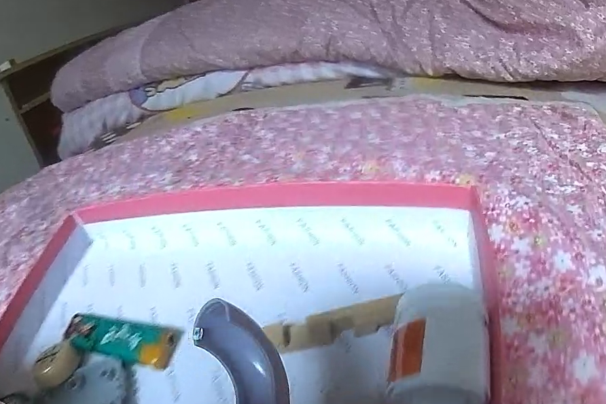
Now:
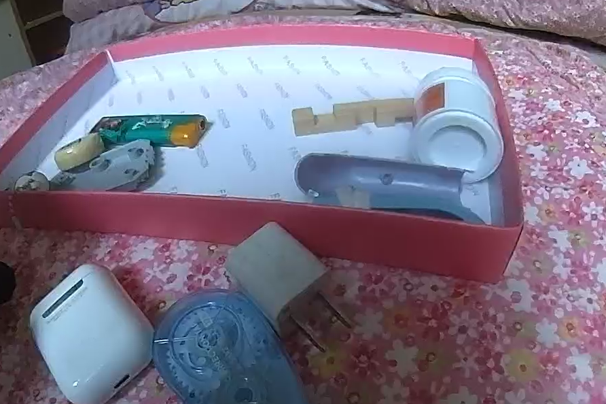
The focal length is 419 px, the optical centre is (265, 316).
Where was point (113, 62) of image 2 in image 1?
[83, 224]
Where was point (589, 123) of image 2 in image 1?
[603, 284]
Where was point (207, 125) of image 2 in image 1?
[177, 337]
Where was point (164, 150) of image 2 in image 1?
[137, 370]
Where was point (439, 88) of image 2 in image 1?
[419, 329]
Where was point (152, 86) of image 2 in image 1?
[124, 257]
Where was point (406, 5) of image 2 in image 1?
[398, 69]
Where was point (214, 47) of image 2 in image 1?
[181, 211]
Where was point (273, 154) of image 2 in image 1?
hidden
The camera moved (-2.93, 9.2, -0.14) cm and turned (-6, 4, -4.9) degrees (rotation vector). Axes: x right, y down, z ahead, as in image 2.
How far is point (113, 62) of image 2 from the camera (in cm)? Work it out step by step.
Same point in image 1: (83, 224)
Lens distortion: too large to triangulate
Depth by eye ≈ 27.8 cm
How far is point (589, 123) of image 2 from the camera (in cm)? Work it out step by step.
Same point in image 1: (603, 284)
Lens distortion: too large to triangulate
Depth by eye ≈ 16.7 cm
